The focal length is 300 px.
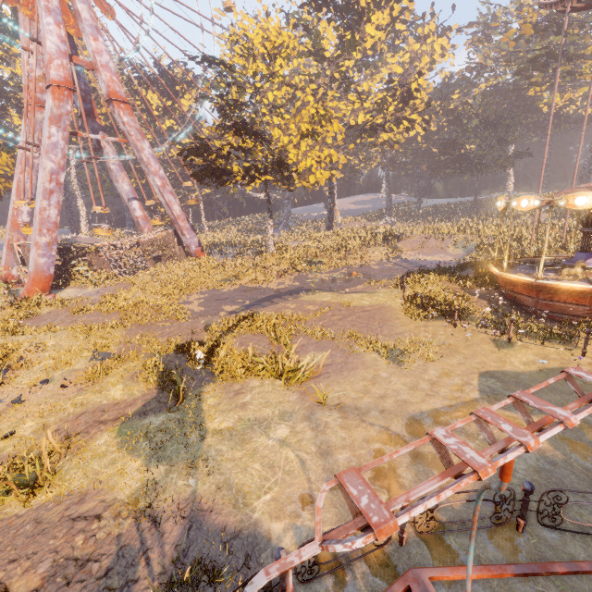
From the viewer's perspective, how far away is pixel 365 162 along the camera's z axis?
192ft

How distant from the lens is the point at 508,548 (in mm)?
4672

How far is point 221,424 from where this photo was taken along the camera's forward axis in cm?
758

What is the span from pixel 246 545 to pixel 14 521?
4593 millimetres

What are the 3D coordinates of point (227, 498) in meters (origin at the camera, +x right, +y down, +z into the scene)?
(-1.30, 3.80, 5.57)

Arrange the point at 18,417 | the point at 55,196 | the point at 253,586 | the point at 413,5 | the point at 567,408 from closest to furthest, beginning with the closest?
the point at 253,586
the point at 567,408
the point at 18,417
the point at 55,196
the point at 413,5

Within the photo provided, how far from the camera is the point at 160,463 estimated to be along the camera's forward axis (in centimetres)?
651

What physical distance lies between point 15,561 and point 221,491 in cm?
323

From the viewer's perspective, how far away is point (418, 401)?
8.05 meters

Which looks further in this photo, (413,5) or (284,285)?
(413,5)

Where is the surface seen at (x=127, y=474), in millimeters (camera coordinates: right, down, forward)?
(-3605, 3802, 6320)

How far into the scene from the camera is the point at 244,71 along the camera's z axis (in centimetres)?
2331

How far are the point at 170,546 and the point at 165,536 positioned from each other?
22 cm

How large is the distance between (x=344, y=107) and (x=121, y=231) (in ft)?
178

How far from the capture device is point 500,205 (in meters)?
15.5

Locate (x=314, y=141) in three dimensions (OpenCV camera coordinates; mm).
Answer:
(1720, -13967, 26844)

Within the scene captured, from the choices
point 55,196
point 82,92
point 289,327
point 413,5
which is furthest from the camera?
point 413,5

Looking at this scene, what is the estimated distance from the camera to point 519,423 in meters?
7.15

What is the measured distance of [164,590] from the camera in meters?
4.16

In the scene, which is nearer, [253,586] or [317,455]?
[253,586]

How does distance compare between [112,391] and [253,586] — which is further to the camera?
[112,391]

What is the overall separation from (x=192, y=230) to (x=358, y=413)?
29.5 m

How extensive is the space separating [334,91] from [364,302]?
23.9 m
